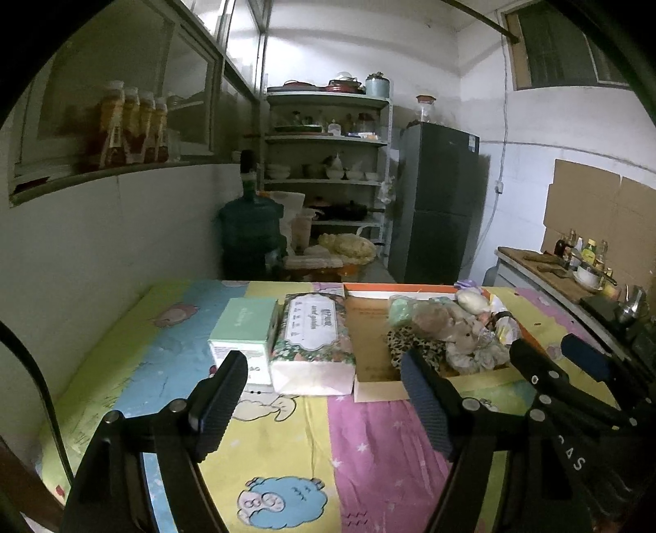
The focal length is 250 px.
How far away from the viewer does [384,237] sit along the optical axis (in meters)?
2.354

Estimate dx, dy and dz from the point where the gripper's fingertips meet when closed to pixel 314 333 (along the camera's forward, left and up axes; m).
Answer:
(0.138, 0.011, -0.015)

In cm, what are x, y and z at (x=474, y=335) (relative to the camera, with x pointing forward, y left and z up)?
(28.8, -19.8, -6.4)

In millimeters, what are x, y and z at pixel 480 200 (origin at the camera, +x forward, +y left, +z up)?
(1845, -1384, 767)

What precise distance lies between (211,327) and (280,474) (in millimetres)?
256

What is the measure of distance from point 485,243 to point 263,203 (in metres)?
1.911

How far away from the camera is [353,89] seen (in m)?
1.554

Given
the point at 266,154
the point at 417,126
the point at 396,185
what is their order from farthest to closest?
the point at 396,185
the point at 266,154
the point at 417,126

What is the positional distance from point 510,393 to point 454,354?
10.2 centimetres

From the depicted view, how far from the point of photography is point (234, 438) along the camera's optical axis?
0.667 ft

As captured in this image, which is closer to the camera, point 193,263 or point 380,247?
point 193,263

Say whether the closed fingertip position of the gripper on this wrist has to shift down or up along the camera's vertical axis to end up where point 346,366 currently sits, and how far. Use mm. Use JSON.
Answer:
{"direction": "down", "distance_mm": 43}

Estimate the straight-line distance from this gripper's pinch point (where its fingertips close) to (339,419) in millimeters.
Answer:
144

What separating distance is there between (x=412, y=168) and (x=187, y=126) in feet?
5.333

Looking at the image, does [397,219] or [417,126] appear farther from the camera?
[397,219]

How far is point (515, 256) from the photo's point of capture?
994 mm

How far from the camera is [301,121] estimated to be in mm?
1859

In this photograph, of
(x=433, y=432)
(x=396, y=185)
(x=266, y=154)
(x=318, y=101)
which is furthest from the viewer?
(x=396, y=185)

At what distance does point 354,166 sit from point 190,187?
1493 millimetres

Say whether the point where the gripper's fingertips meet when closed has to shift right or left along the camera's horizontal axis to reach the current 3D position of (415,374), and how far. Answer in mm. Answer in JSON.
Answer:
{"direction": "right", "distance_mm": 38}

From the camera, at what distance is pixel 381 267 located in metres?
1.326

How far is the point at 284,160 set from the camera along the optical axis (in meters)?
1.986

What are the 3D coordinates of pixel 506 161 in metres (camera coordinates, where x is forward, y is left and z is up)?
(1.453, -1.459, 1.007)

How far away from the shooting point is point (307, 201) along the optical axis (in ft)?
6.756

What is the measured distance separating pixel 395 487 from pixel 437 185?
200.2cm

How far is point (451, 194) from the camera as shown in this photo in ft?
5.777

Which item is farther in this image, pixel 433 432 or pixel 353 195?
pixel 353 195
